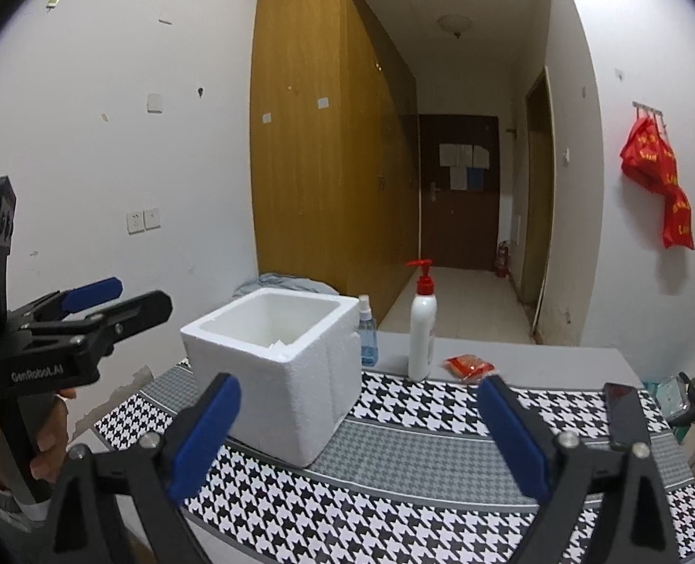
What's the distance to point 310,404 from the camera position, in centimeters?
30

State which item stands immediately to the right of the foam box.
A clear blue spray bottle stands immediately to the right of the foam box.

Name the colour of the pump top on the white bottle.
Red

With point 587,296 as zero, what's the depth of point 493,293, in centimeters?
182

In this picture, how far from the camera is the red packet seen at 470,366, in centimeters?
46

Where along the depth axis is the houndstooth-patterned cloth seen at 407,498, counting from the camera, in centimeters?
26

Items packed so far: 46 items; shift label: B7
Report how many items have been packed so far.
46 items

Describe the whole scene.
A table with a black-and-white patterned cover holds a white foam box, two bottles, a small packet and a dark phone-like object. Gripper jaws with blue pads reach in from the bottom, and another gripper is held by a hand at the left. Behind the table are a tall wooden cabinet, a hallway leading to a dark door, and red bags hanging on the right wall.

